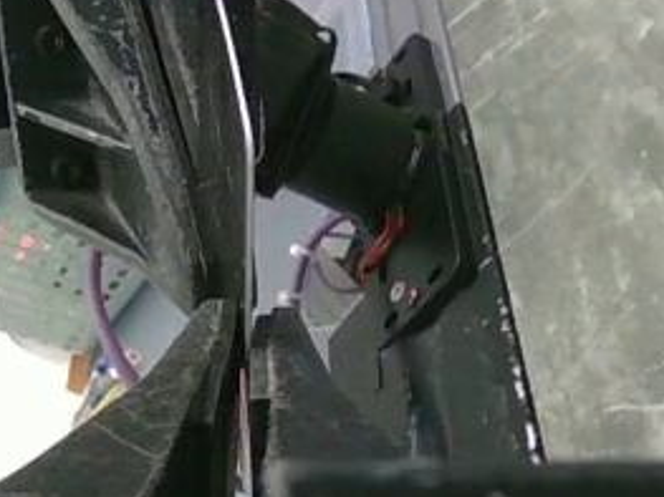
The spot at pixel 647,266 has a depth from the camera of 34.8 cm.
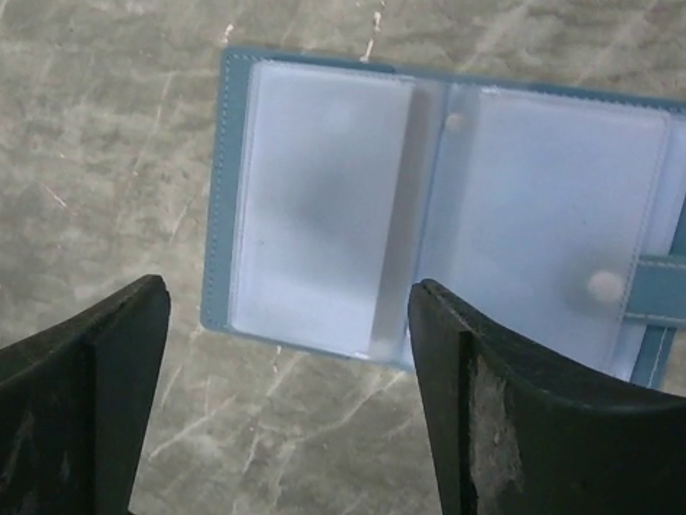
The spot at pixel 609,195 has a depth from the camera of 16.9 cm.
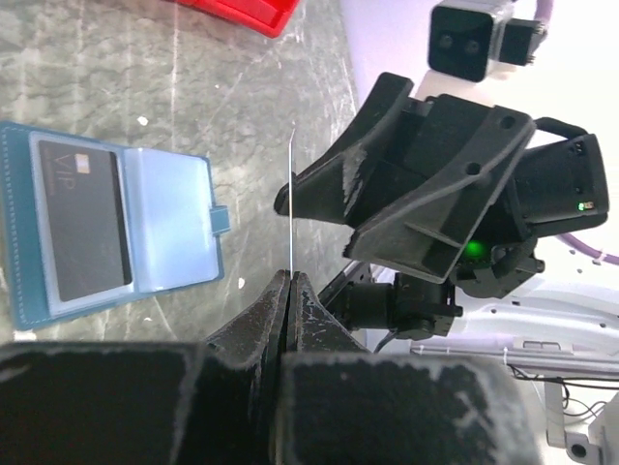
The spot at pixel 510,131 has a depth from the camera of 19.6 cm.
